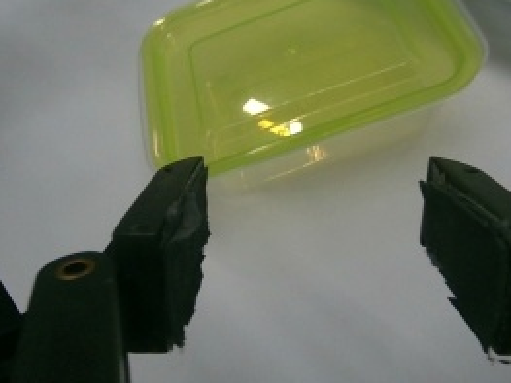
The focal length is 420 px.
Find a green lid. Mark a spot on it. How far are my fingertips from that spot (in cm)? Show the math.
Where the fingertips would meet: at (312, 189), depth ≈ 11.2 cm
Green lid: at (339, 43), depth ≈ 22.8 cm
Forward = object depth − fingertip depth = 22.8 − 11.2 = 11.6 cm
Right of the fingertips ≈ 2.4 cm
Down from the fingertips ≈ -7.2 cm
Distance = √(forward² + right² + down²) = √(11.6² + 2.4² + (-7.2)²) = 13.9 cm
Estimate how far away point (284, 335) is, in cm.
19.4
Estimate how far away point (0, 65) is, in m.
0.330
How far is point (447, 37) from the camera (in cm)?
18.8
